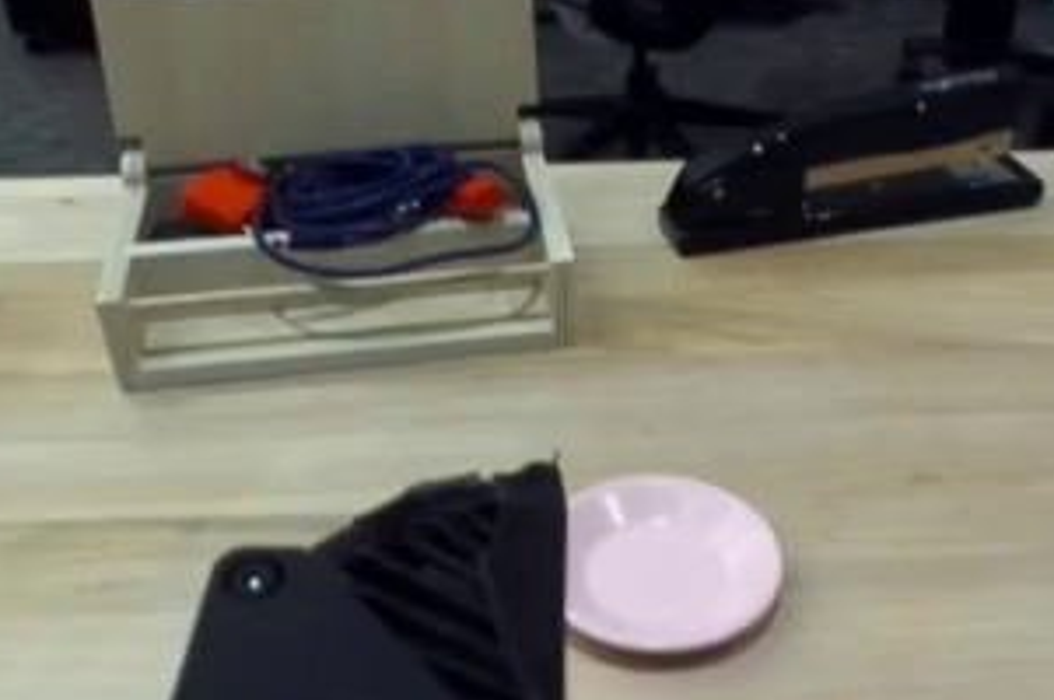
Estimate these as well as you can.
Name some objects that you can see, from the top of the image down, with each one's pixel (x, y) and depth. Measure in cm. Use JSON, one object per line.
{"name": "black stapler", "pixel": [936, 148], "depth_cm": 59.2}
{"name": "dark blue cable", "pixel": [355, 197], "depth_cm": 52.1}
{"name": "pink plate", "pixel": [656, 565], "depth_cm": 41.2}

